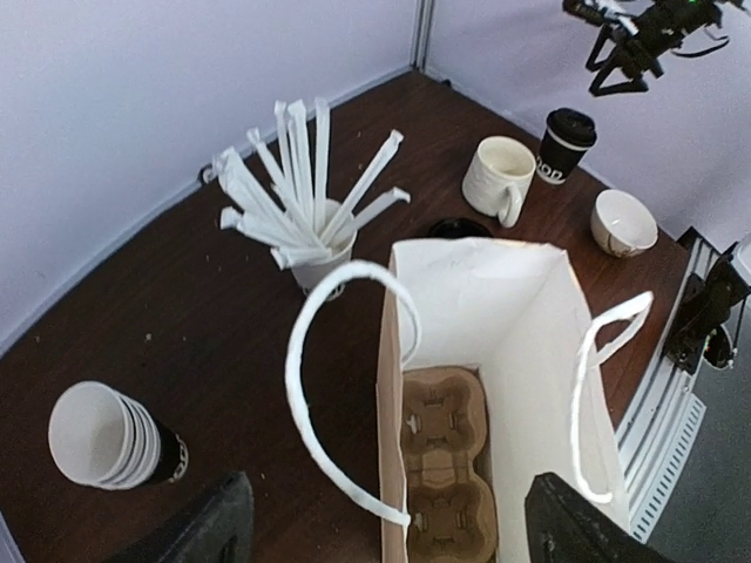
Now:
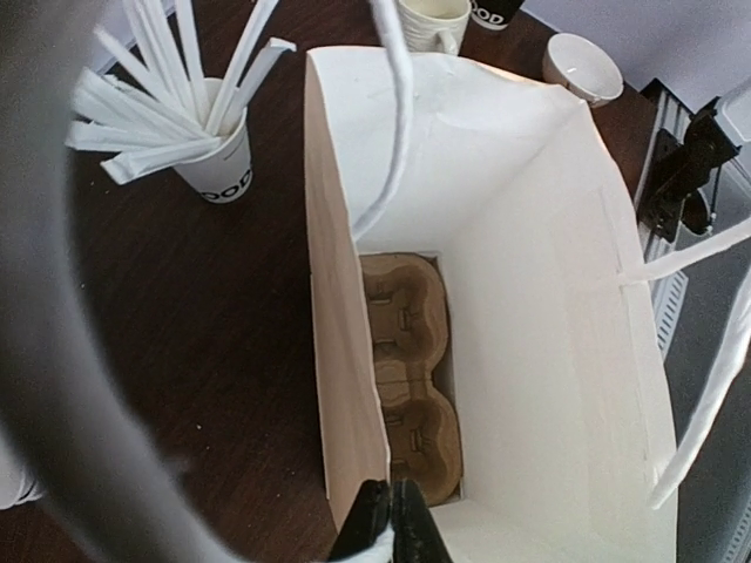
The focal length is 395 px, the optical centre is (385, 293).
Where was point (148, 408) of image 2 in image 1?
[220, 451]
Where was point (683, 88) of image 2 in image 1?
[715, 235]
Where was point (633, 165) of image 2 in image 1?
[663, 307]
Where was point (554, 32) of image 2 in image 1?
[605, 187]
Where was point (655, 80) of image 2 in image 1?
[691, 228]
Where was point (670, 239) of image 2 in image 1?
[691, 372]
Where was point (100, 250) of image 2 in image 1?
[205, 314]
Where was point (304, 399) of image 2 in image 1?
[360, 470]
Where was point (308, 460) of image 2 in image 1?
[352, 521]
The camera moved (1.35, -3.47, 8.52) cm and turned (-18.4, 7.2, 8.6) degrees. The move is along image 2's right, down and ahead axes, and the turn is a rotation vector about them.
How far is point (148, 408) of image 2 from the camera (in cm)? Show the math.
In image 1: (220, 451)
Lens distortion: too large to triangulate
Depth ≈ 32.8 cm
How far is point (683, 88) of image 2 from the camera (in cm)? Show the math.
In image 1: (715, 235)
Lens distortion: too large to triangulate
Depth ≈ 49.3 cm
